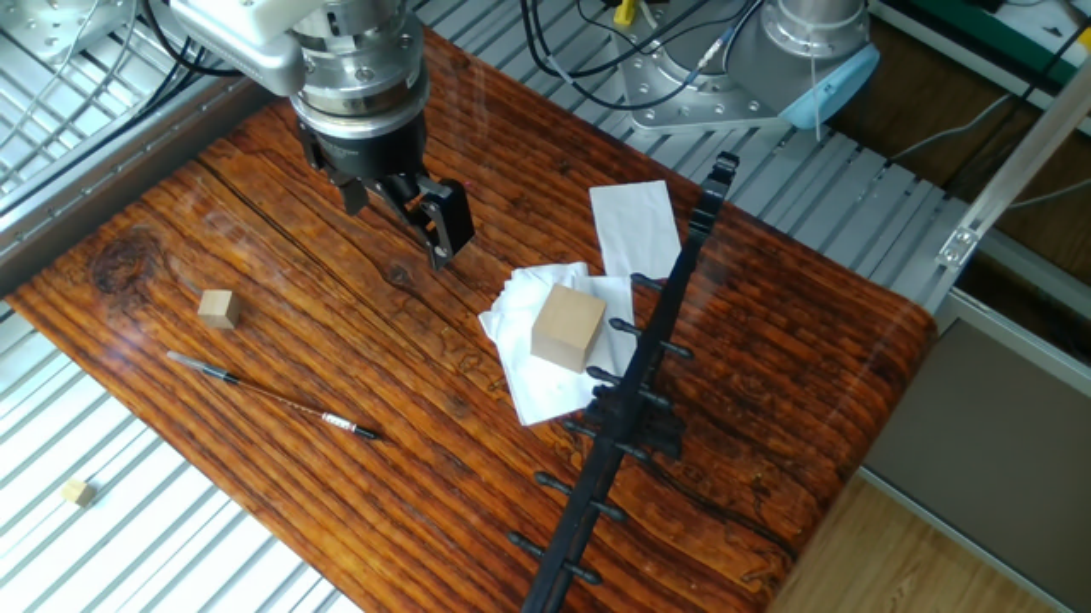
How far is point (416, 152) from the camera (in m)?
0.537
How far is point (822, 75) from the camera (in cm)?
84.8
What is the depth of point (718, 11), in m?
0.906
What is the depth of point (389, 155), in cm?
51.9
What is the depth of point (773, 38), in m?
0.843
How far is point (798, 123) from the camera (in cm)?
89.8
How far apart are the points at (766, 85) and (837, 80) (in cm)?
8.3
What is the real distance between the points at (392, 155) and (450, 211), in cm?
5.8
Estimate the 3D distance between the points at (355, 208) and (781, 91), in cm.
50.7
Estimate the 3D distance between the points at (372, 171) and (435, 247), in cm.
9.4
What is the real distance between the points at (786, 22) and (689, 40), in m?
0.159
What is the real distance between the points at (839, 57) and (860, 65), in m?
0.030
